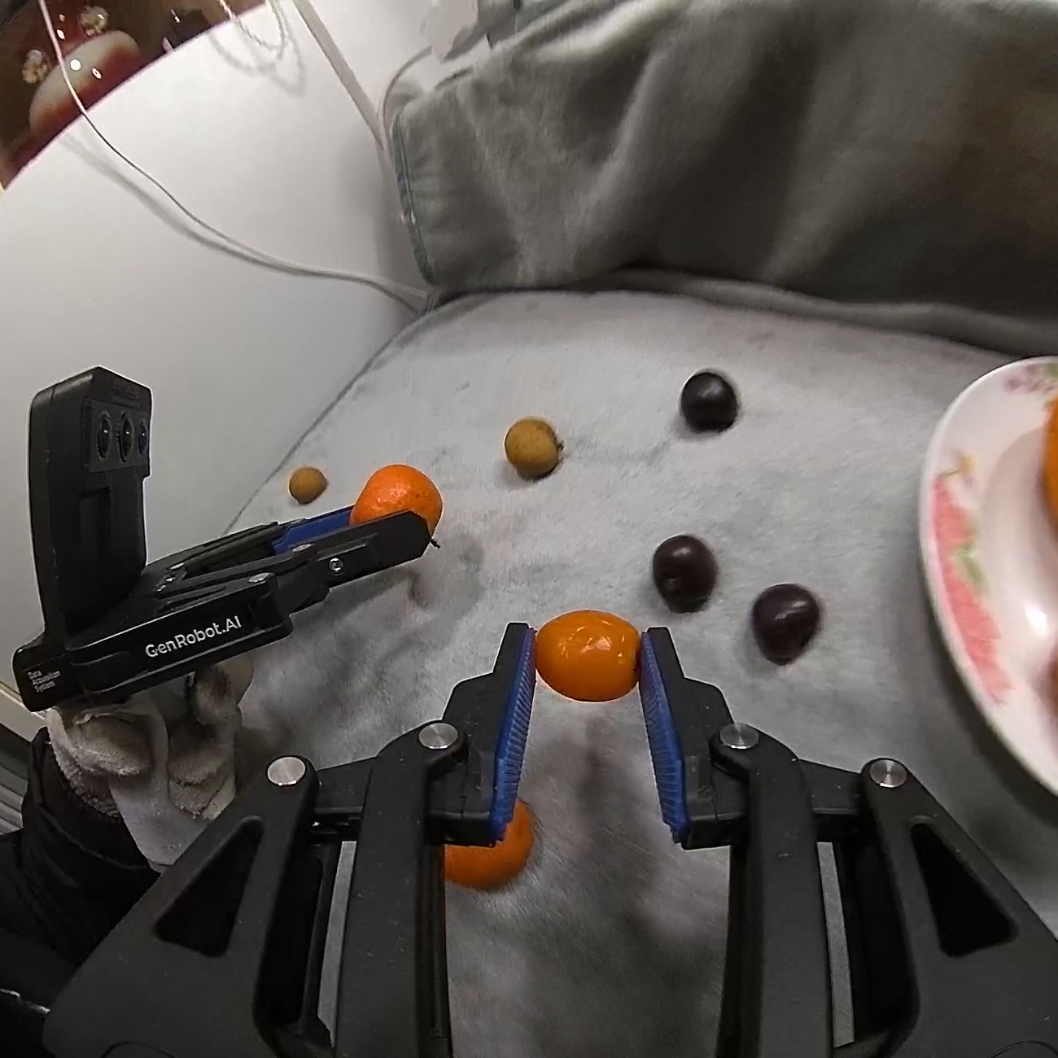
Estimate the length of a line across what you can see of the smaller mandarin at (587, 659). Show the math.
Physical span ≈ 2.3 cm
Opposite edges: (587, 610), (587, 701)
Apparent span = 701 − 610 = 91 px
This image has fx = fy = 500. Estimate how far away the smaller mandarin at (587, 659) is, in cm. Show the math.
Depth = focal length × physical span / apparent span = 500 × 2.3 / 91 = 12.6 cm
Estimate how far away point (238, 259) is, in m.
0.301
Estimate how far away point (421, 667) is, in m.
0.199
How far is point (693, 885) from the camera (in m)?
0.113
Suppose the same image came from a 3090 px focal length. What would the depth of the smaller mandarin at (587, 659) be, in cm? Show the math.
Depth = focal length × physical span / apparent span = 3090 × 2.3 / 91 = 78.1 cm
